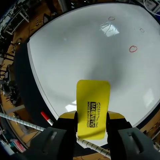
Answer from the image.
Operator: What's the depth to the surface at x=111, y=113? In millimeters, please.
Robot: 92 millimeters.
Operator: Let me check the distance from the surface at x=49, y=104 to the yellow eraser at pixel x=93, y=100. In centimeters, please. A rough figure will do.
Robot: 18 centimeters.
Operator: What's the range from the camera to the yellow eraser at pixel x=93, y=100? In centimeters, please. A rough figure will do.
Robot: 10 centimeters.
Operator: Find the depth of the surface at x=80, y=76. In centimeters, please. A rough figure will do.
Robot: 20 centimeters.
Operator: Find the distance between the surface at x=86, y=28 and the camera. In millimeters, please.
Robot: 206 millimeters.
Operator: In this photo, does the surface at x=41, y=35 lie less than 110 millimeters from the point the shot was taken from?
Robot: No.
